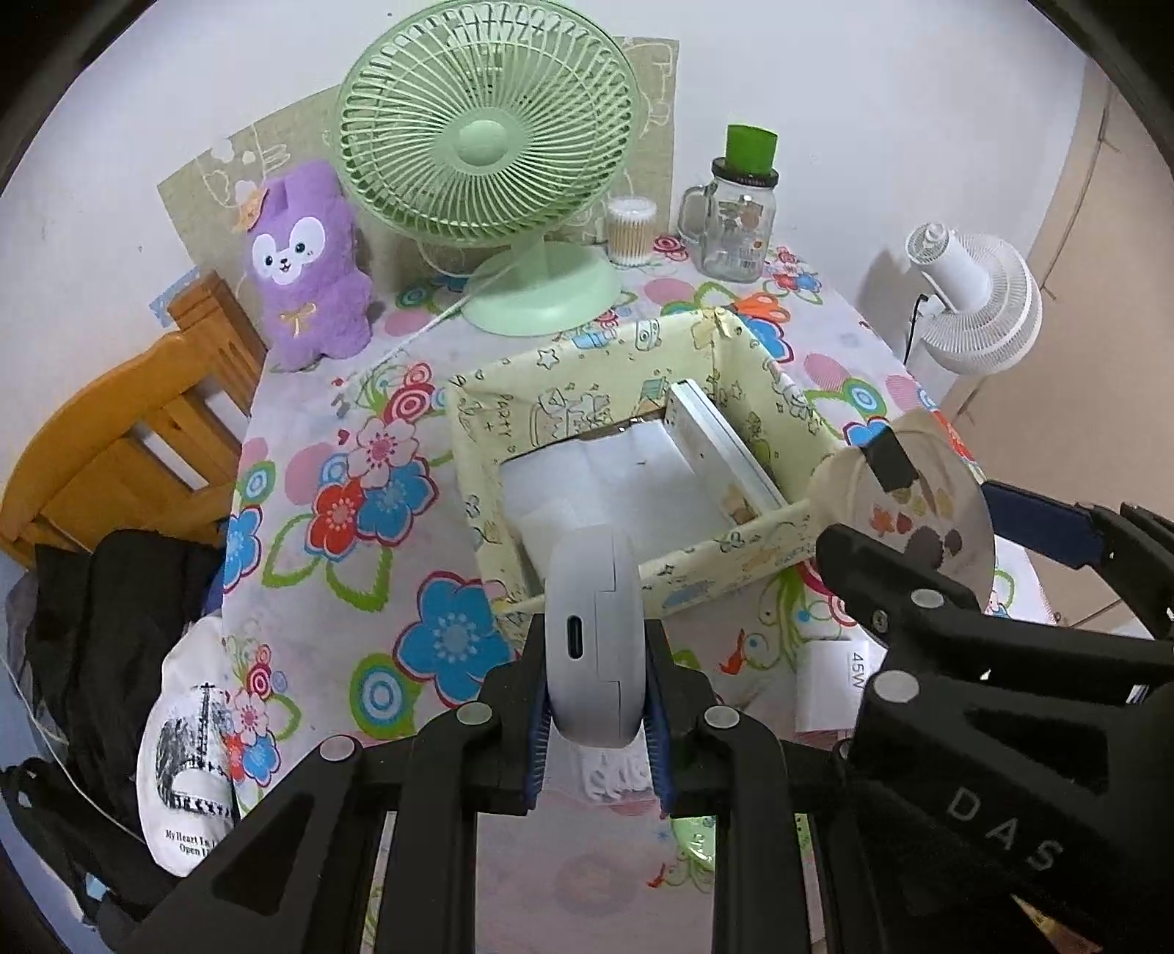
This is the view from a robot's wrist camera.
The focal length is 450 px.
Prompt: Checking: how far is the white case from my camera right now?
Response: Approximately 8.7 centimetres.

Prompt: Quick one: is the white case under 1 centimetre wide?
Response: Nope

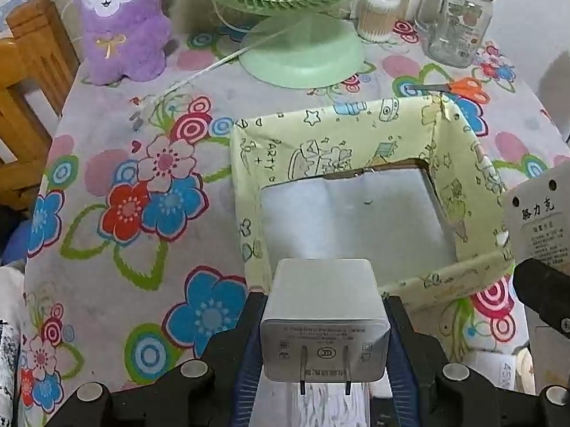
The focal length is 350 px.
Prompt: Checking: how far is the cotton swab jar from my camera right now?
Response: Approximately 45.1 centimetres.

Prompt: Quick one: is the white plug-in charger under 2 centimetres wide?
Response: Nope

